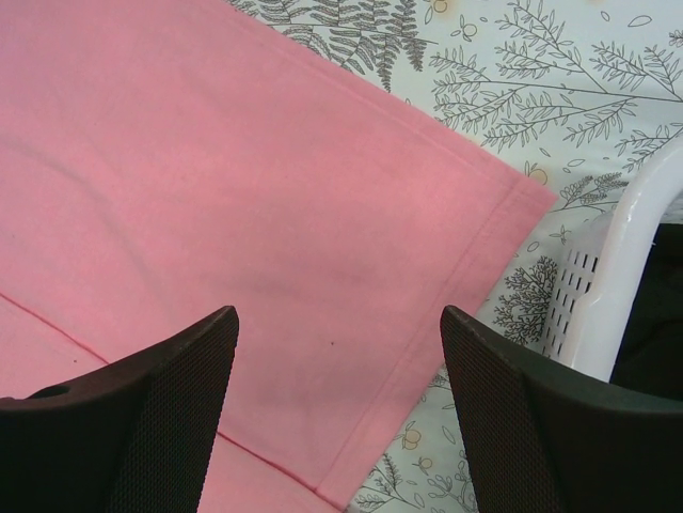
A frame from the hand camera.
- line length the pink shirt seen at <212, 182> to the surface at <401, 162>: 10 cm
- the pink shirt seen at <212, 182> depth from viewpoint: 23 cm
- distance from camera to the surface at <401, 162>: 23 cm
- the surface at <123, 305> distance from lens: 24 cm
